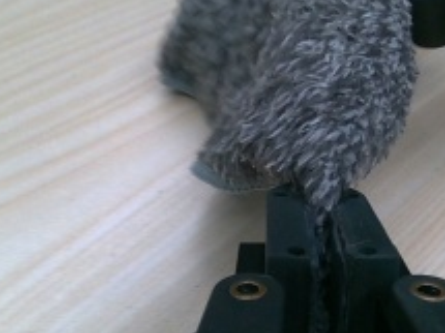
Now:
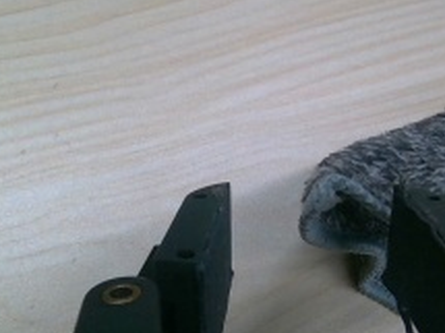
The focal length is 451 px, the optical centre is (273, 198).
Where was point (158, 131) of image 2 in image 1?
out of view
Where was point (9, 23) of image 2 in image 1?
out of view
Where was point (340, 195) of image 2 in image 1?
moved
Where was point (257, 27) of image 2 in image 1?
out of view
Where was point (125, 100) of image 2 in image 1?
out of view
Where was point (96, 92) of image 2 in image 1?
out of view
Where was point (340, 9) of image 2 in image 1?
out of view
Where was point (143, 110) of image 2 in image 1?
out of view
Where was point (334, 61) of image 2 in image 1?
out of view
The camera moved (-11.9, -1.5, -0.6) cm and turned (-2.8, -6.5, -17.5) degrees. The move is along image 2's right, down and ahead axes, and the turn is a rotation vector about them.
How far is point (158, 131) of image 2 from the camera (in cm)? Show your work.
Match in image 1: out of view, so can't triangulate
Estimated depth ≈ 15.3 cm
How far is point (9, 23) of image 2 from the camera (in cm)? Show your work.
Match in image 1: out of view, so can't triangulate
Estimated depth ≈ 16.1 cm
